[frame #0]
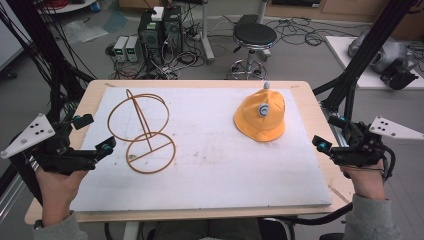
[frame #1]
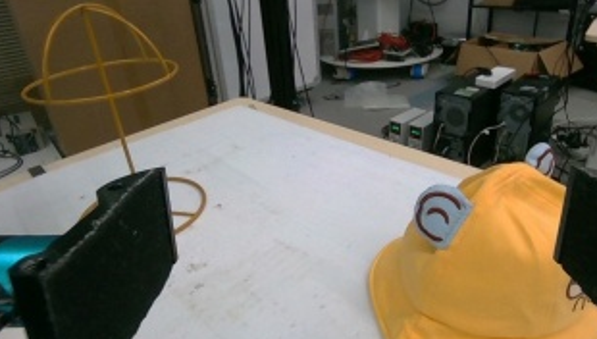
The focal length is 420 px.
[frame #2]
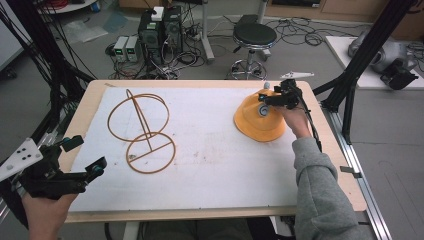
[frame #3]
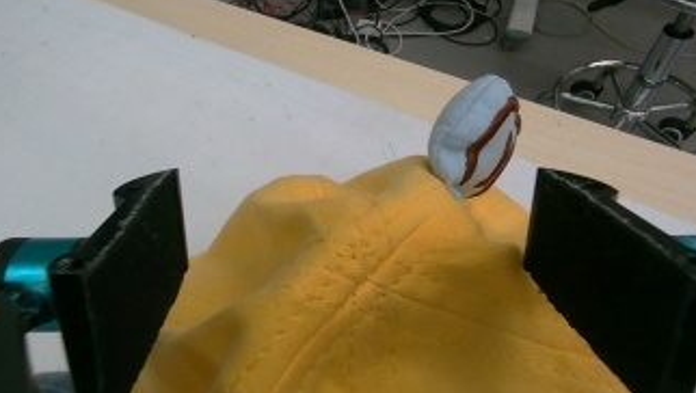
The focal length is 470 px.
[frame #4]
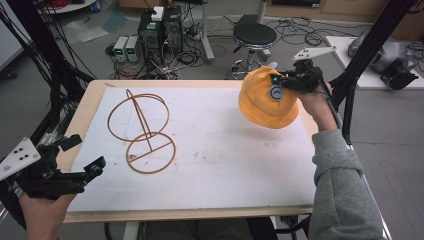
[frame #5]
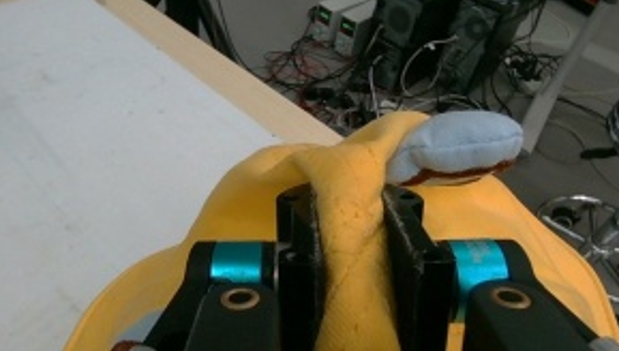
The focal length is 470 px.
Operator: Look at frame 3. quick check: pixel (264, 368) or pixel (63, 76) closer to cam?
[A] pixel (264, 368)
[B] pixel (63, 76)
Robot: [A] pixel (264, 368)
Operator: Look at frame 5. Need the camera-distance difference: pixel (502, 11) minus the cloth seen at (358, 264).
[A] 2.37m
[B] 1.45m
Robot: [B] 1.45m
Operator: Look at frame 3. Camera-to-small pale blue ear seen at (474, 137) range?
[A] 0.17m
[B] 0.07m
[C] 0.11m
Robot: [C] 0.11m
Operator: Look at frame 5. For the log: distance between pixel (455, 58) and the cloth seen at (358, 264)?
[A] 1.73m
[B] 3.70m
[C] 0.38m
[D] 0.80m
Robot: [A] 1.73m
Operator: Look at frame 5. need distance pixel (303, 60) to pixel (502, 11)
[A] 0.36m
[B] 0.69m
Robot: [B] 0.69m
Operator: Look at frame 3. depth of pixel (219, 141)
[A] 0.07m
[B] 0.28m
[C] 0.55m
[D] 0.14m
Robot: [B] 0.28m
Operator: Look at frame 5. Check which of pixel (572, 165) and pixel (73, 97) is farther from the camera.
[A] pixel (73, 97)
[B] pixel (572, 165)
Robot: [B] pixel (572, 165)
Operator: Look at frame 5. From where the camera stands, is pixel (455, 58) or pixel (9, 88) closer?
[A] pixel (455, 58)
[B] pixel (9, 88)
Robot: [B] pixel (9, 88)
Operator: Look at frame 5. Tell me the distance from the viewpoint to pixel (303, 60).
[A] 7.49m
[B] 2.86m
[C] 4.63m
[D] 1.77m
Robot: [D] 1.77m
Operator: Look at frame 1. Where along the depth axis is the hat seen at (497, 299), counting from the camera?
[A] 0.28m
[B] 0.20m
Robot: [A] 0.28m
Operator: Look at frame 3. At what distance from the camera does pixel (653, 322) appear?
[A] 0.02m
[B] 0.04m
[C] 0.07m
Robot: [C] 0.07m
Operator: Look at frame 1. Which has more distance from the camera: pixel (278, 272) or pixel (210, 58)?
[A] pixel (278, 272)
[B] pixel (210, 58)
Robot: [B] pixel (210, 58)
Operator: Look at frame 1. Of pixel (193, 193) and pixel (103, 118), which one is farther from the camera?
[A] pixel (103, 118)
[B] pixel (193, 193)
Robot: [A] pixel (103, 118)
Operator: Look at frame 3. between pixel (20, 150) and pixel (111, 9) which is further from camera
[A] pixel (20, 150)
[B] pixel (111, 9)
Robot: [B] pixel (111, 9)
